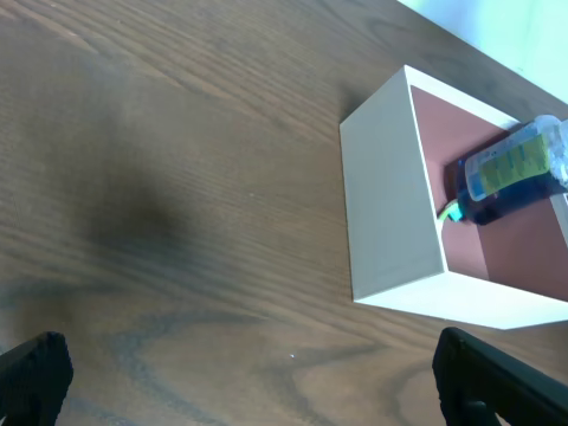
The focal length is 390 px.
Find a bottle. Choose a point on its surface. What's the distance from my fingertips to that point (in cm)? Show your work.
Where the fingertips would meet: at (239, 349), depth ≈ 9.5 cm
Bottle: at (530, 167), depth ≈ 35.2 cm
Forward = object depth - fingertip depth = 35.2 - 9.5 = 25.7 cm
Right of the fingertips ≈ 26.7 cm
Down from the fingertips ≈ -7.6 cm
Distance = sqrt(forward^2 + right^2 + down^2) = sqrt(25.7^2 + 26.7^2 + (-7.6)^2) = 37.8 cm
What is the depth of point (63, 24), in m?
0.31
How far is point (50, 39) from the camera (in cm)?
29.5
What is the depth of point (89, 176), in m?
0.27
